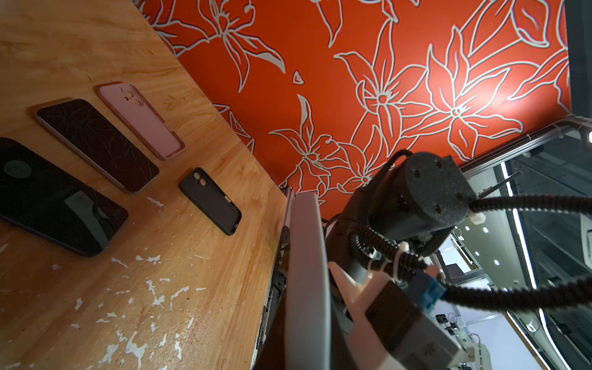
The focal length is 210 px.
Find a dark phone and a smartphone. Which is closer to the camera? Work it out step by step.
Dark phone: at (79, 212), depth ~ 25.8 cm
Smartphone: at (72, 120), depth ~ 29.6 cm
Depths: 25.8 < 29.6
Closer: dark phone
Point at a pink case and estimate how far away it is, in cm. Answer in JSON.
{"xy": [120, 95], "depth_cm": 38.1}
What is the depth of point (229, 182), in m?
0.543
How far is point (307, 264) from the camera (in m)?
0.066
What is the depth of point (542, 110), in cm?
66.5
